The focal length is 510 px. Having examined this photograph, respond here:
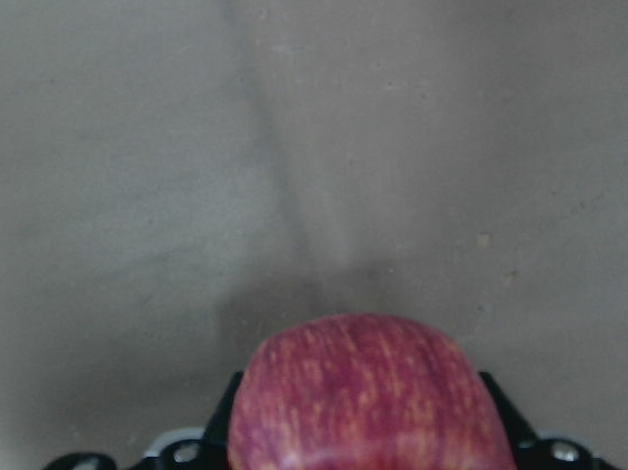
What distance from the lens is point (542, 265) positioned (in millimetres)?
144

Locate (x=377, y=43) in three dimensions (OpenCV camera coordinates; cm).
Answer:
(1.7, -5.1, 13.7)

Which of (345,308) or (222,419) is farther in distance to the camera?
(345,308)

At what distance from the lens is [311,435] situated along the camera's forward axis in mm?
98

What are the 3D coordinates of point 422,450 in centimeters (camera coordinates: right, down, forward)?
(2.0, 4.0, 9.6)

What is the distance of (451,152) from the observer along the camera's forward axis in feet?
0.460

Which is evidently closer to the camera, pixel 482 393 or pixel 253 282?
pixel 482 393

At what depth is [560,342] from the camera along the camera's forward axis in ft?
0.482

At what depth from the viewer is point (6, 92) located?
0.141 m

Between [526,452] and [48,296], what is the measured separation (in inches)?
5.18

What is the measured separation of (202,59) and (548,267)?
0.111 meters

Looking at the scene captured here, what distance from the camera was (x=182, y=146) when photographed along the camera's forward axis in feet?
0.465

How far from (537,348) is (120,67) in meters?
0.140

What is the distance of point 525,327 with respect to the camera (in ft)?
0.480

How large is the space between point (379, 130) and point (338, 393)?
0.072m

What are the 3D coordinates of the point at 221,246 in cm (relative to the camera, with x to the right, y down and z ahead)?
(-2.6, 0.3, 14.5)

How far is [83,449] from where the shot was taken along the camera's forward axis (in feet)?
0.508

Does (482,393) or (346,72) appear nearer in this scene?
(482,393)

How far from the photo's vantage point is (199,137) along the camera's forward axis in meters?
0.141

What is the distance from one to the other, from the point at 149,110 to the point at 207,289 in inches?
2.06

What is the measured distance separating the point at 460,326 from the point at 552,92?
0.069m
